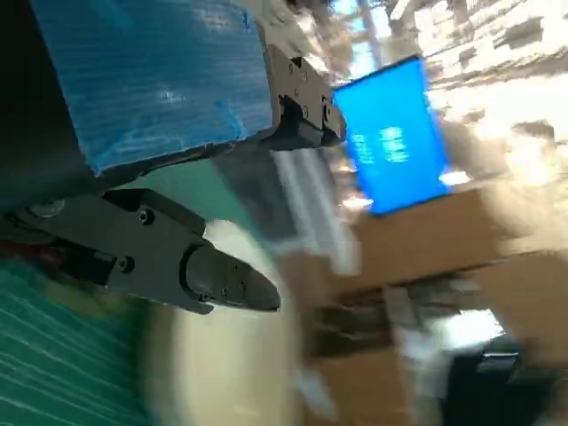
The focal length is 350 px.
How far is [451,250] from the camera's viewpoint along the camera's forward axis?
343.4 cm

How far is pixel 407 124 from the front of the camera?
1.316 m

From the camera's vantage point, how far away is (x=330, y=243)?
4.512 feet

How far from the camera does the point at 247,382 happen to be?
0.426 m

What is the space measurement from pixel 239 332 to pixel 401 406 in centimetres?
213.6

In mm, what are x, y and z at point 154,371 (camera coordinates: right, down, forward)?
(-97, 119, 263)

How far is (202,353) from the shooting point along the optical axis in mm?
364

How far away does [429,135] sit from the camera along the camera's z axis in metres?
1.315

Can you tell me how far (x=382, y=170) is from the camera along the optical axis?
141.7 cm

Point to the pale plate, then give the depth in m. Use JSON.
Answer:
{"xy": [223, 354], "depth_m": 0.401}

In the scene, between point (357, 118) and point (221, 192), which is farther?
point (357, 118)

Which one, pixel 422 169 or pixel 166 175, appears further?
pixel 422 169

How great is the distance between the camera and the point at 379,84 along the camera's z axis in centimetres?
128.1

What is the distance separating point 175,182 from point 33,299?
0.727 ft

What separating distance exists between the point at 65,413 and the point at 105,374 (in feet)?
0.124

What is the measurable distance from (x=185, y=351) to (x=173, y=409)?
3.49 inches

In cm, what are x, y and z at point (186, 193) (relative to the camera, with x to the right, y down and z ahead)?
(-11.9, -2.6, 43.1)

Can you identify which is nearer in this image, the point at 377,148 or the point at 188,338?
the point at 188,338
